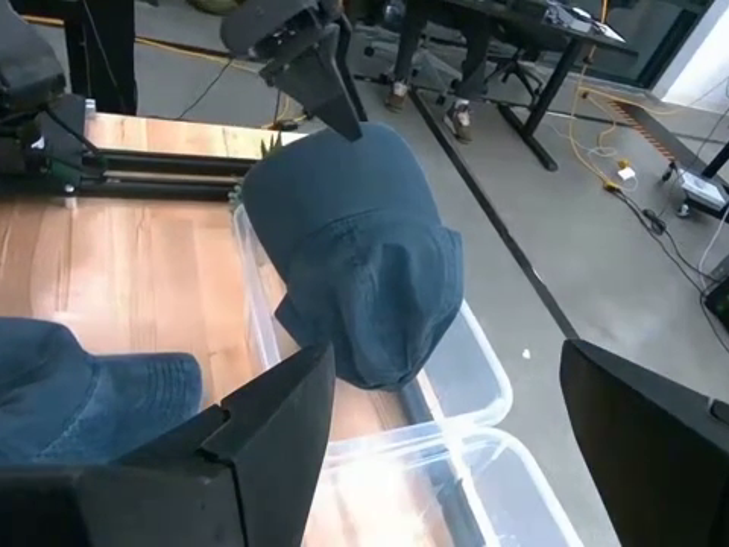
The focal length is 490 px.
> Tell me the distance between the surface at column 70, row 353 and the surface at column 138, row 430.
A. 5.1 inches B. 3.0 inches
B
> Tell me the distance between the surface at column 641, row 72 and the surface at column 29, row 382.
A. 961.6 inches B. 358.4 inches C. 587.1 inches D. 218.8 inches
D
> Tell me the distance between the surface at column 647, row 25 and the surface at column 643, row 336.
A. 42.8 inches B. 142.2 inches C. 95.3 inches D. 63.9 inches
B
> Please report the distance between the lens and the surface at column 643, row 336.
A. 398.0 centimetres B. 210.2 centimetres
B
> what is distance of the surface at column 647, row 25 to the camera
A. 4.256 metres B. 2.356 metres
A
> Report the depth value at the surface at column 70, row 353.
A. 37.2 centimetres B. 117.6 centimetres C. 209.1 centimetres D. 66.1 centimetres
A
